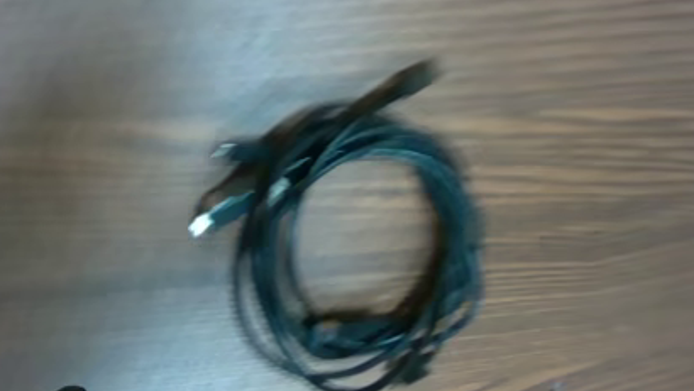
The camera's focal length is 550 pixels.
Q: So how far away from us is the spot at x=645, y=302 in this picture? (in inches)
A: About 14.3 inches
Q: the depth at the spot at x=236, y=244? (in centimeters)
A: About 27.1 centimeters
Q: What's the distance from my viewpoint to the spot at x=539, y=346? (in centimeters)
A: About 34.4 centimeters
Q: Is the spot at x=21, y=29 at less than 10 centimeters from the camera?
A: No
